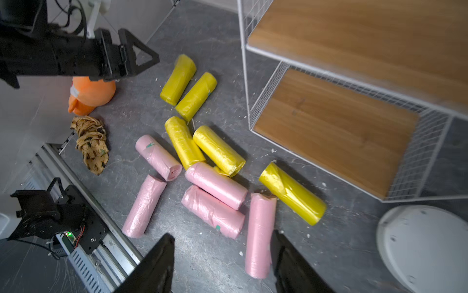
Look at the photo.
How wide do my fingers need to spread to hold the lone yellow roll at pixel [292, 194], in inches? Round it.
2 in
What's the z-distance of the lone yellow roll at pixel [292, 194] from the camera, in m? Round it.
0.32 m
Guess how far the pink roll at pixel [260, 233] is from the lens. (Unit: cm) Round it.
32 cm
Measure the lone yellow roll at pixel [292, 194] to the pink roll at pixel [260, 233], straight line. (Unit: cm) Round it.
9 cm
